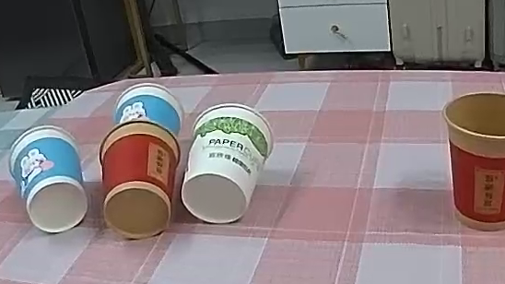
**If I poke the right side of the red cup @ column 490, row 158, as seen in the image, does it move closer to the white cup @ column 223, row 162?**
Yes

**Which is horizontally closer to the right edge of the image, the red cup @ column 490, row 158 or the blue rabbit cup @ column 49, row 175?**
The red cup

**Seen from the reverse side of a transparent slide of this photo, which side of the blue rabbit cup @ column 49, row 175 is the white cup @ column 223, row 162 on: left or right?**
Left

